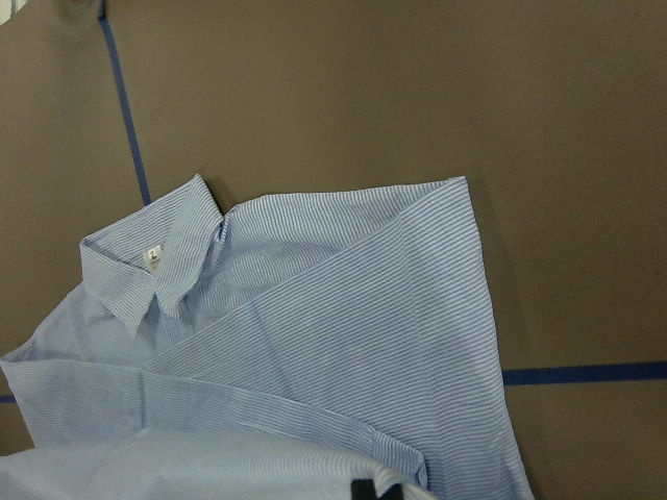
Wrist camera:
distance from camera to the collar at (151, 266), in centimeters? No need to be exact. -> 43 cm
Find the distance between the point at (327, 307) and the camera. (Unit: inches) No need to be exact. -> 14 in
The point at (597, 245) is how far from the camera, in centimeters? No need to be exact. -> 26 cm
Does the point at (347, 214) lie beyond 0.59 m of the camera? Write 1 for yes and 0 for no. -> 0
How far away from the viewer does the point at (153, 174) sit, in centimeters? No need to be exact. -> 42 cm
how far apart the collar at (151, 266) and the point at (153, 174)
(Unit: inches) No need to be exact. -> 3 in
